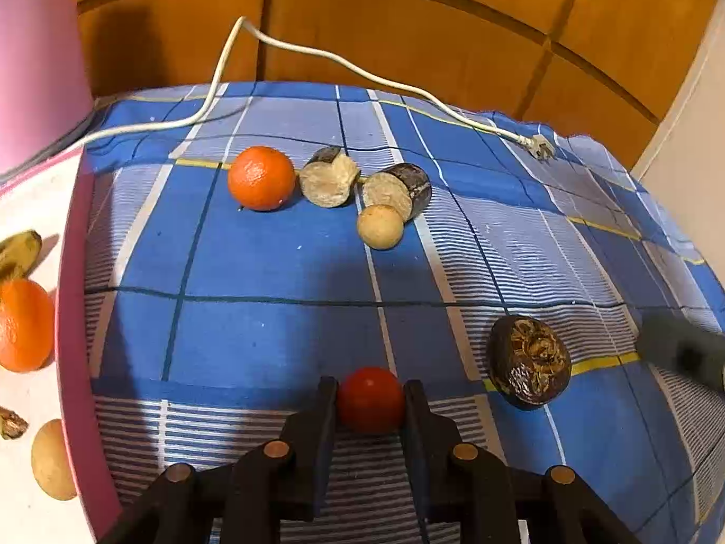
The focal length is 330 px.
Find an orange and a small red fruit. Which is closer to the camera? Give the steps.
Orange: pixel (260, 178), depth ≈ 15.6 cm
Small red fruit: pixel (369, 400), depth ≈ 10.6 cm
Comparison: 10.6 < 15.6
Closer: small red fruit
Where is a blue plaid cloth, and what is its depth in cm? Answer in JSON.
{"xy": [219, 312], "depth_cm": 13.3}
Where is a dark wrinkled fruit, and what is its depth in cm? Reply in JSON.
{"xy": [528, 357], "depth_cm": 13.2}
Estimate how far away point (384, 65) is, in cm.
34.0
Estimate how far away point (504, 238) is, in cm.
21.8
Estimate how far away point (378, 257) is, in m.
0.18
